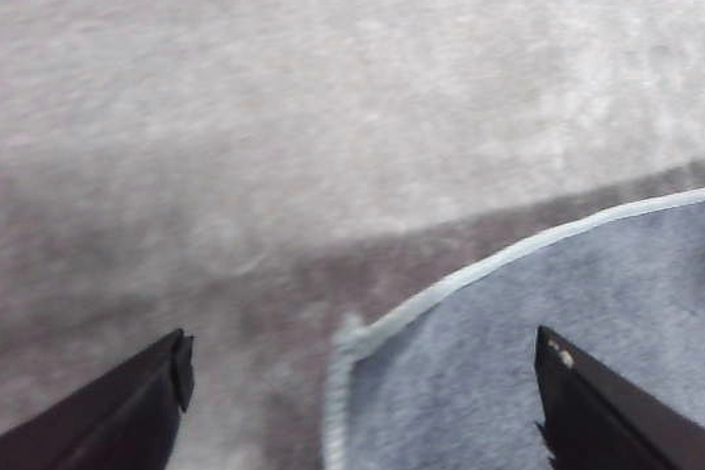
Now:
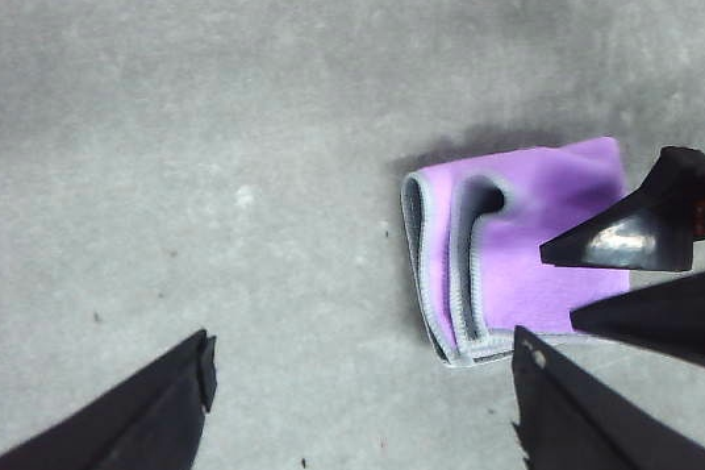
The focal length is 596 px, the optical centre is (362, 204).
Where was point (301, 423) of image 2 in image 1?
out of view
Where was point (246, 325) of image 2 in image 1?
out of view
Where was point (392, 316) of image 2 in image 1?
out of view
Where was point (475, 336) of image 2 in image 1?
out of view
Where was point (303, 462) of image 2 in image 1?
out of view
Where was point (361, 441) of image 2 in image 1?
out of view
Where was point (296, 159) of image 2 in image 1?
out of view
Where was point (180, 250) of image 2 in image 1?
out of view
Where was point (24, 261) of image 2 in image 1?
out of view
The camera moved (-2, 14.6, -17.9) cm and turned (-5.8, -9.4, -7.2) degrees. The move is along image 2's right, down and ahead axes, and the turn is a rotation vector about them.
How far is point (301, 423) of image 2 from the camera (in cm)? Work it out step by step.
Same point in image 1: out of view, so can't triangulate
Depth ≈ 30.6 cm
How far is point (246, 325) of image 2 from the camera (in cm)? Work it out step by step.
Same point in image 1: out of view, so can't triangulate
Depth ≈ 29.7 cm
